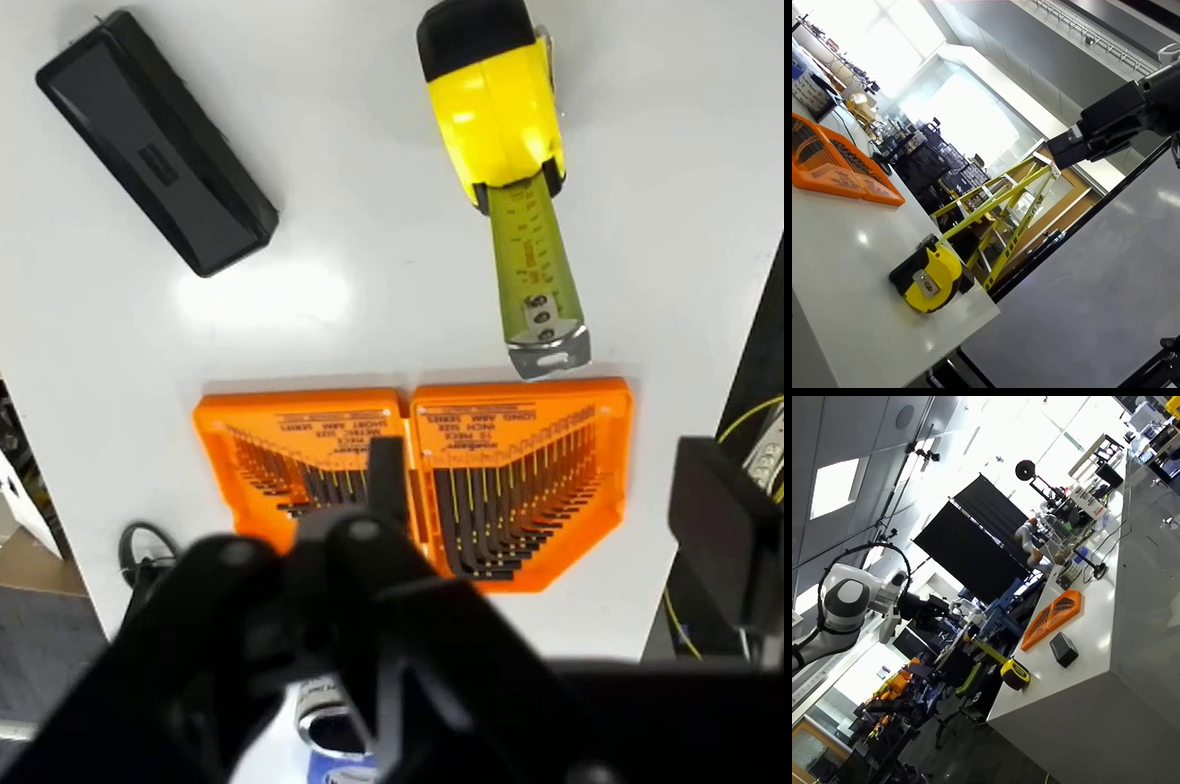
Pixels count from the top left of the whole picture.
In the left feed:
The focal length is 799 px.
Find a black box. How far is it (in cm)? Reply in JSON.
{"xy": [157, 143], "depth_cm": 37.1}
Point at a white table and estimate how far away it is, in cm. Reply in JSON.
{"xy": [669, 240], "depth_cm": 41.5}
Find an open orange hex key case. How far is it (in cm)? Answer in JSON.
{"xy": [576, 538], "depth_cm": 53.9}
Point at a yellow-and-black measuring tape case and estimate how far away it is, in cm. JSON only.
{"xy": [494, 109], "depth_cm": 30.3}
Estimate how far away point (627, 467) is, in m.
0.513
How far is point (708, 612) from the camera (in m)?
2.172
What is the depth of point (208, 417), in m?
0.494
